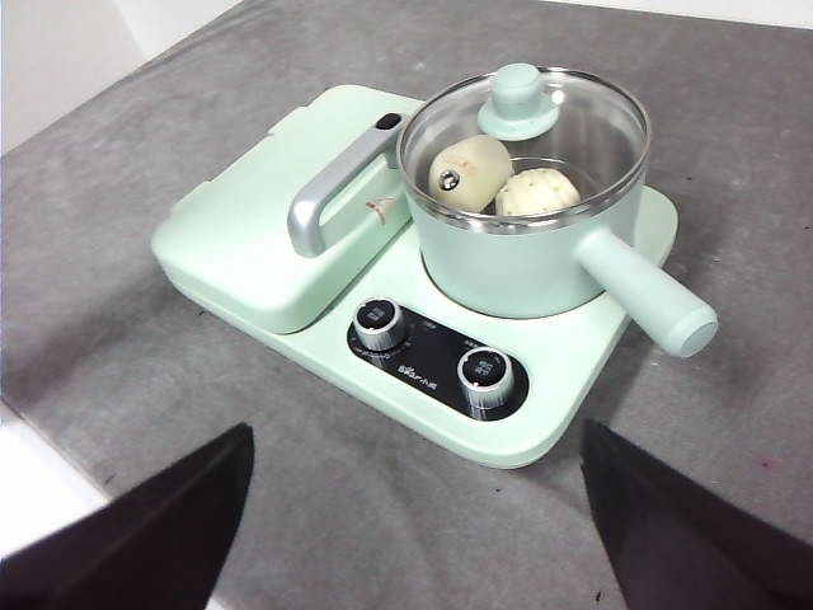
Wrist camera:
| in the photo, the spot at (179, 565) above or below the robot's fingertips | below |
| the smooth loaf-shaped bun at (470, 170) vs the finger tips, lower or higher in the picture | higher |
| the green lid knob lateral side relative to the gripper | right |
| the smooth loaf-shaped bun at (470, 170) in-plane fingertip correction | right: 3.5 cm, up: 1.8 cm |
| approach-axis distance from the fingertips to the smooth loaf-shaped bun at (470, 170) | 27.4 cm |
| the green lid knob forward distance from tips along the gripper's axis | 24.7 cm |
